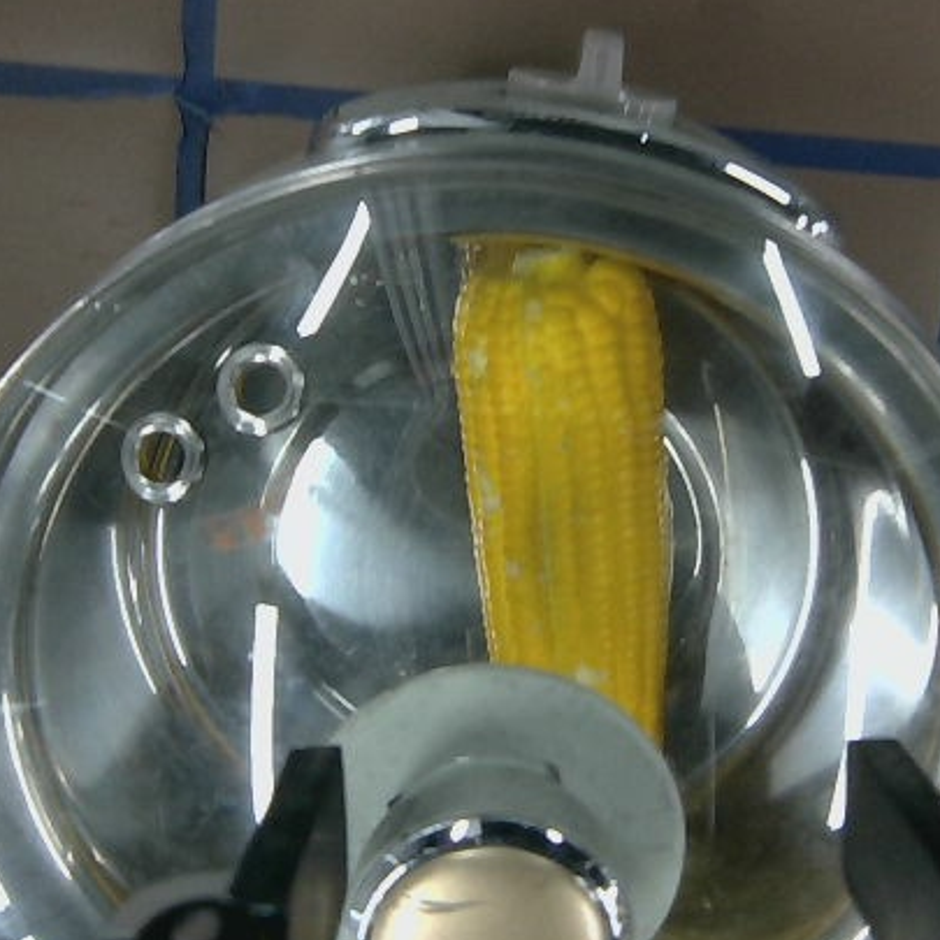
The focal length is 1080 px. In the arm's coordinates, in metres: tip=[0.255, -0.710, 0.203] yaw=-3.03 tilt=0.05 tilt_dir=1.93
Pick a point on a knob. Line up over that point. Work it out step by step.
Knob: at (495, 876)
Where the gripper would land: (577, 703)
Error right in the image ≈ -0.014 m
Error up in the image ≈ -0.017 m
Image right, in the arm's axes = (cos(yaw), sin(yaw)) = (cos(-3.03), sin(-3.03)) = (-0.994, -0.111)
Image up, in the arm's axes = (-sin(yaw), cos(yaw)) = (0.111, -0.994)
Move = error right × image right + error up × image up = -0.014 × (-0.994, -0.111) + (-0.017) × (0.111, -0.994) = (0.012, 0.018) m
Target = tip + move = (0.255, -0.710) + (0.012, 0.018) = (0.267, -0.692) m
Distance to move = √(0.012² + 0.018²) = 0.022 m
Lined up already (within 0.02 m)? 0.022 ≥ 0.02, so no
